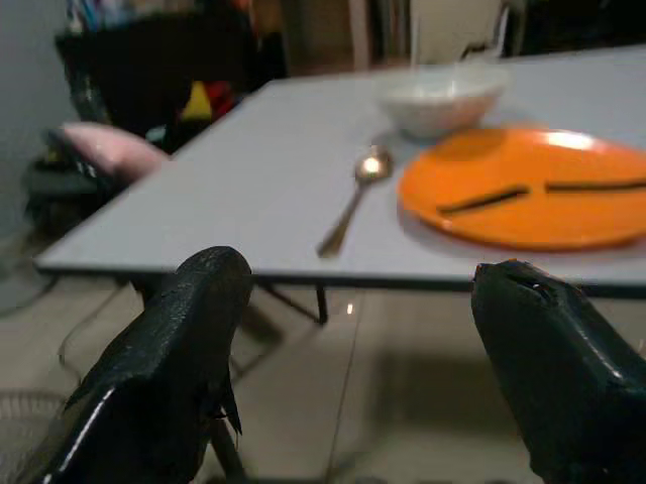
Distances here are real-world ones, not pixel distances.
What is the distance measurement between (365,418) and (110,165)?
30.17 inches

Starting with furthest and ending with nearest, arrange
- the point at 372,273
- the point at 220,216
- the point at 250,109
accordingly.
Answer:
the point at 250,109
the point at 220,216
the point at 372,273

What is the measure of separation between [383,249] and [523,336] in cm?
25.1

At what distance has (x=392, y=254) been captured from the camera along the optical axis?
0.323 metres

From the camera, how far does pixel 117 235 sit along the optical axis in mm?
424

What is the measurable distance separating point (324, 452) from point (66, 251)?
2.289ft

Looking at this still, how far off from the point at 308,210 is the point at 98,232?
231 millimetres

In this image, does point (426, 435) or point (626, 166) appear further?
point (426, 435)

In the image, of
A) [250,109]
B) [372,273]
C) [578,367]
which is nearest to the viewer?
[578,367]

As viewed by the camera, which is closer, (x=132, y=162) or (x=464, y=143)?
(x=464, y=143)

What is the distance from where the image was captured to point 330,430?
0.924 meters

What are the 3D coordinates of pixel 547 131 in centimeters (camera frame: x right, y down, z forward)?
(23.2, -11.8, 44.2)

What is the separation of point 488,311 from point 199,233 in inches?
13.62

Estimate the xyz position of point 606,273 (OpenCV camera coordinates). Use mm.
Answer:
(182, 22, 274)

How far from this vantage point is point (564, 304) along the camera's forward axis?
72 millimetres

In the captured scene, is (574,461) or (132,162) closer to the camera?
(574,461)

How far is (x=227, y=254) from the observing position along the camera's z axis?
0.306 ft

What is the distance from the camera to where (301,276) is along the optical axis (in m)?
0.320

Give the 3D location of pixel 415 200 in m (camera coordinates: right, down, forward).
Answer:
(0.072, -0.035, 0.356)

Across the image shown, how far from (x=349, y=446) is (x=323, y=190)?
2.213 feet

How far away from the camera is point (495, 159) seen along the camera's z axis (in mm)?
427

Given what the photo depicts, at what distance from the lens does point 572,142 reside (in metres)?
0.421

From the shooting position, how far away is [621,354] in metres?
0.062
